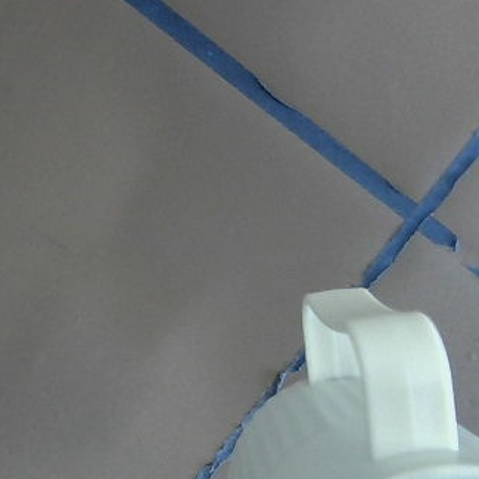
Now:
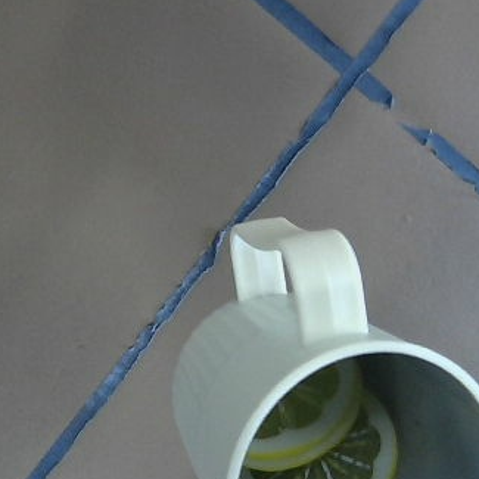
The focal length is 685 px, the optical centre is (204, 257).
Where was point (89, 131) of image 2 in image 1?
[152, 280]
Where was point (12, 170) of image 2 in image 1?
[76, 318]
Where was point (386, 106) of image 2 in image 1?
[451, 249]
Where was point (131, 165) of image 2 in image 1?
[193, 311]
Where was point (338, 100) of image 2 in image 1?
[401, 244]
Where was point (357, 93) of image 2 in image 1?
[421, 237]
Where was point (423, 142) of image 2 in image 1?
out of view
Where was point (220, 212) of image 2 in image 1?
[281, 354]
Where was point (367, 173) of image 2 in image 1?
[431, 313]
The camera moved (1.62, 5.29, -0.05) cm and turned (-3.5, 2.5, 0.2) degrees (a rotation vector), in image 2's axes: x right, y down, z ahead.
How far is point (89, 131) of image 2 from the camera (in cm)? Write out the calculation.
Same point in image 1: (152, 280)
Lens distortion: small
With the camera's turn undone = (152, 280) rotated by (3.5, -2.5, -0.2) degrees = (122, 238)
Disparity in y = 238 - 131 = 107 px
Pixels from centre = 238 - 257 = -19 px
Depth = (focal length * move down - pixels from centre * move ahead) / disparity = (685 * 5.29 - (-19) * (-0.05)) / 107 = (3623.65 - 0.95) / 107 = 3622.7 / 107 = 33.9 cm
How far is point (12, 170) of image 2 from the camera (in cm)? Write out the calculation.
Same point in image 1: (76, 318)
Lens distortion: small
With the camera's turn undone = (76, 318) rotated by (3.5, -2.5, -0.2) degrees = (45, 277)
Disparity in y = 277 - 170 = 107 px
Pixels from centre = 277 - 257 = 20 px
Depth = (focal length * move down - pixels from centre * move ahead) / disparity = (685 * 5.29 - 20 * (-0.05)) / 107 = (3623.65 - (-1)) / 107 = 3624.65 / 107 = 33.9 cm
